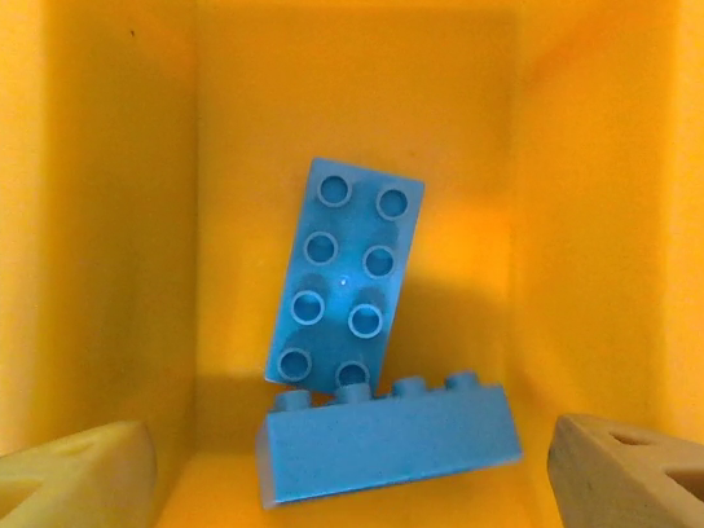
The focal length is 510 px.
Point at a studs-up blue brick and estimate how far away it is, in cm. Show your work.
Pixel: (357, 218)
Edge pixels: (319, 390), (369, 169)
Apparent span = sqrt((369 - 319)^2 + (390 - 169)^2) = 227 px
Actual span ≈ 6.2 cm
Distance from the camera = focal length * actual span / apparent span = 510 * 6.2 / 227 = 13.9 cm
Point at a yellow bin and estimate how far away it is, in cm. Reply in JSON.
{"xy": [539, 79], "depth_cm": 14.2}
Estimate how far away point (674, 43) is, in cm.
8.7
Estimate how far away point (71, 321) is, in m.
0.095
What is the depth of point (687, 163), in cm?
8.7
